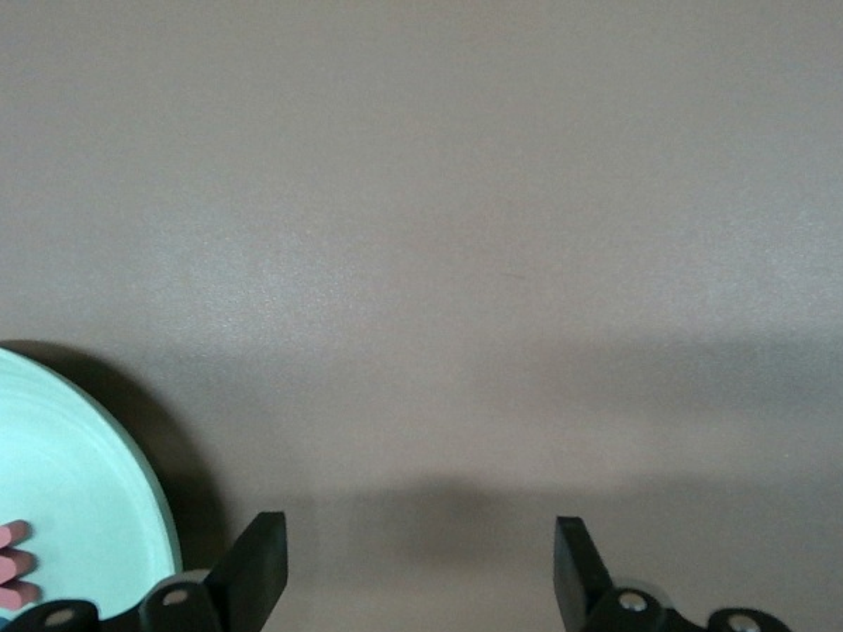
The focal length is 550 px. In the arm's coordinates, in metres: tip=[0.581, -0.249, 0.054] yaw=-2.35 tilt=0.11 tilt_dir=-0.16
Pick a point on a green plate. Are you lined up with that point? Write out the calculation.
Green plate: pixel (76, 477)
Where the gripper would land: (438, 495)
Offset right in the image ≈ -0.153 m
Offset up in the image ≈ 0.008 m
Image right, in the arm's axes = (cos(yaw), sin(yaw)) = (cos(-2.35), sin(-2.35)) = (-0.703, -0.711)
Image up, in the arm's axes = (-sin(yaw), cos(yaw)) = (0.711, -0.703)
Move = offset right × image right + offset up × image up = -0.153 × (-0.703, -0.711) + 0.008 × (0.711, -0.703) = (0.113, 0.103) m
New position = tip + move = (0.581, -0.249) + (0.113, 0.103) = (0.694, -0.146) m
Length of the move = √(0.113² + 0.103²) = 0.153 m
Lined up (within 0.02 m)? 0.153 ≥ 0.02, so no
